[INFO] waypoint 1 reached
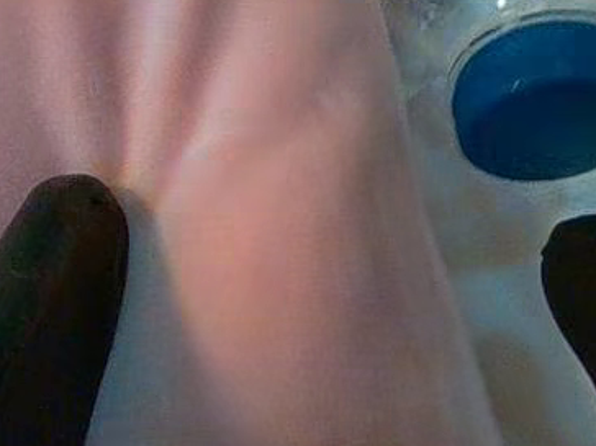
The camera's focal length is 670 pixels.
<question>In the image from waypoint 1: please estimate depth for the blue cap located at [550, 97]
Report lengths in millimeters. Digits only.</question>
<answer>108</answer>
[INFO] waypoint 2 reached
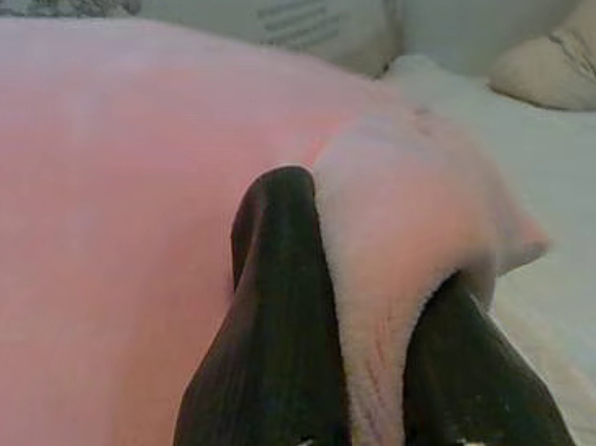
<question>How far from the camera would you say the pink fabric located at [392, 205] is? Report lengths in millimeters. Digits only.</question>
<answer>75</answer>
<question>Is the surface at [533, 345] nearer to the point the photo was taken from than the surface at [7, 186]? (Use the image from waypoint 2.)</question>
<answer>No.</answer>
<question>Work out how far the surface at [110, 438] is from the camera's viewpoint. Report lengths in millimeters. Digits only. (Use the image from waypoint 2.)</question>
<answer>86</answer>
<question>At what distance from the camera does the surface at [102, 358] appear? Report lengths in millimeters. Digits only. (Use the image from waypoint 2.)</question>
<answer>95</answer>
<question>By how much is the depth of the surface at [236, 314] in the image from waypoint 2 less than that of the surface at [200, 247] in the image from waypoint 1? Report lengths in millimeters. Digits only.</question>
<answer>29</answer>
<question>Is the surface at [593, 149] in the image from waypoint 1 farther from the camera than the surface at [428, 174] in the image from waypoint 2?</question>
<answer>Yes.</answer>
